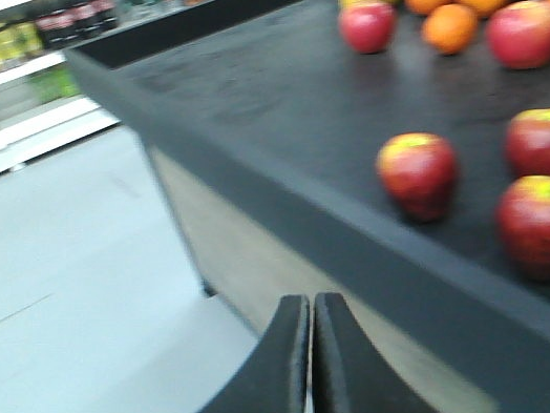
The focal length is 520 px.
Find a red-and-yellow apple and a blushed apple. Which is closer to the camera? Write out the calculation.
Red-and-yellow apple: at (418, 166), depth ~ 48.6 cm
Blushed apple: at (523, 29), depth ~ 72.7 cm
Comparison: 48.6 < 72.7
Closer: red-and-yellow apple
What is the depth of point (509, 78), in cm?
76.3
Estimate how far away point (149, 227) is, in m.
1.912
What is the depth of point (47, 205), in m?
2.221
